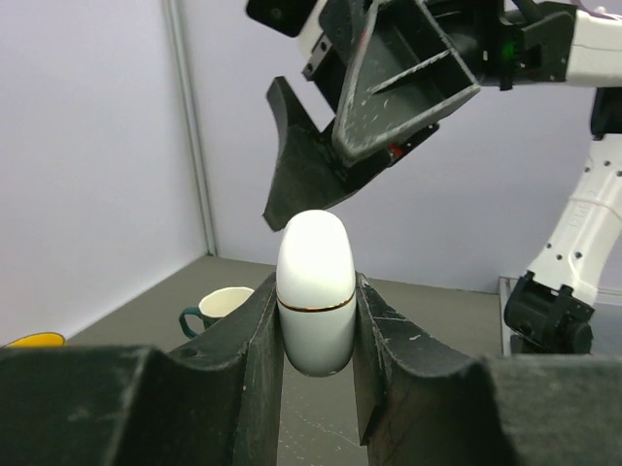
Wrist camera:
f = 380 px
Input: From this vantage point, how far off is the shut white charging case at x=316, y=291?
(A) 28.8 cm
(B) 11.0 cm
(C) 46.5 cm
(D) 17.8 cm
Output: B
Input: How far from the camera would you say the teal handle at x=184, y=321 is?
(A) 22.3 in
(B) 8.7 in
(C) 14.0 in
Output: A
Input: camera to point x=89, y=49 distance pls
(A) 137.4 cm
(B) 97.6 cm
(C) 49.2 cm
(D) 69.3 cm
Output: D
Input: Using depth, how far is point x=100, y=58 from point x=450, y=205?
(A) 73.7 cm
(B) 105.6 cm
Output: A
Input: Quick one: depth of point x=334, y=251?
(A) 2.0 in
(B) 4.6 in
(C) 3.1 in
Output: B
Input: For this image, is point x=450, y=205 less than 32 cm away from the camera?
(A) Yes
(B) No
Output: B
